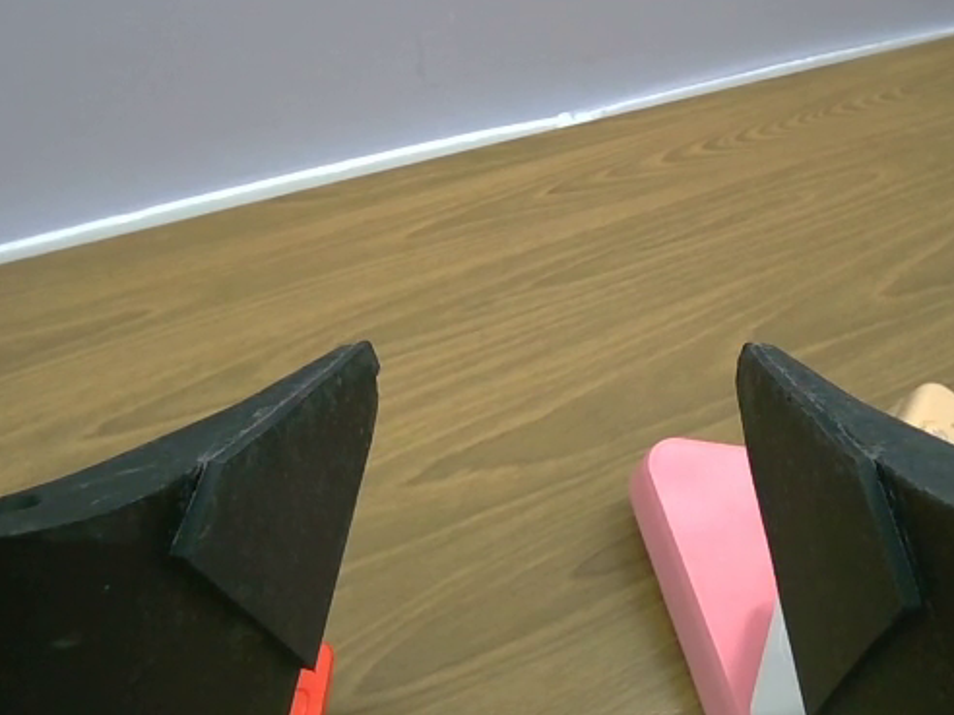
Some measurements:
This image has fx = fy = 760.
> Along the approach direction, how far must the gripper still advance to reach the beige cube at x=933, y=405? Give it in cm.
About 5.9 cm.
> How far is the beige cube at x=933, y=405 displaced sideways from the gripper fingers? Give it in cm.
Best guess: 13.6 cm to the right.
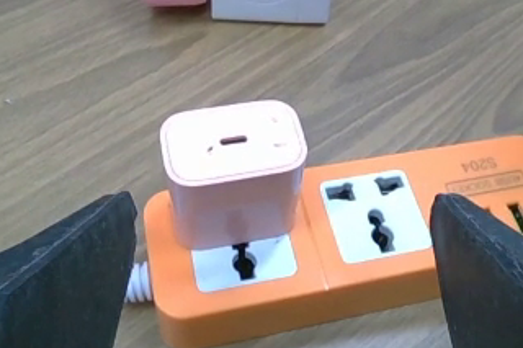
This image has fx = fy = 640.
> Along the approach direction, how far must the gripper still advance to reach the orange power strip at x=316, y=275? Give it in cm.
About 1.7 cm.
> How far is the orange power strip at x=316, y=275 displaced sideways from the gripper fingers? Give it in cm.
Best guess: 0.8 cm to the right.
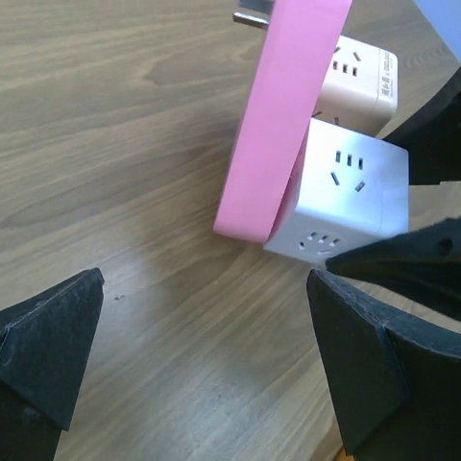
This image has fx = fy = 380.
> Along the approach direction, how far must the gripper still advance to reach the pink plastic power strip at x=305, y=28? Give it in cm.
About 7.0 cm.
> How far is the pink plastic power strip at x=305, y=28 displaced sideways from the gripper fingers? Give it in cm.
Best guess: 3.9 cm to the right.
